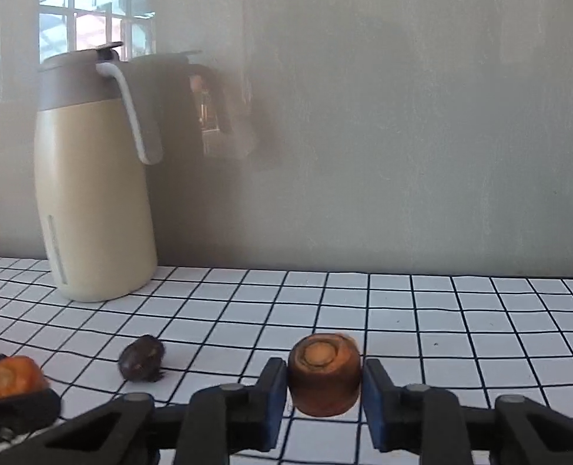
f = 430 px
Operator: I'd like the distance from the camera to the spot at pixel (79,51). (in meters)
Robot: roughly 0.386 m
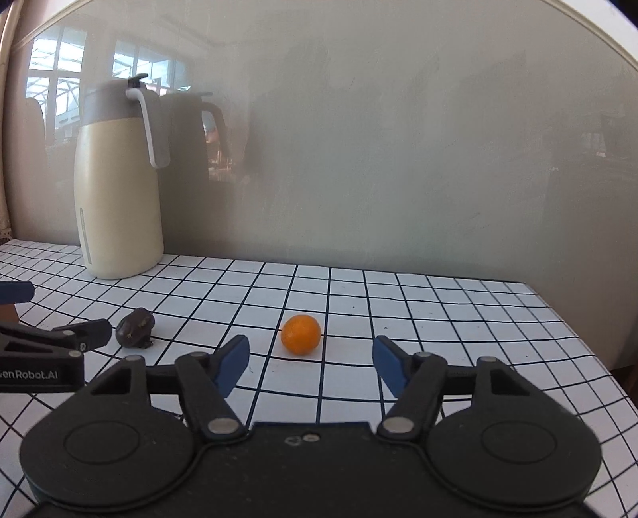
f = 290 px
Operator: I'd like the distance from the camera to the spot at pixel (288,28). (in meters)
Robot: roughly 0.322 m
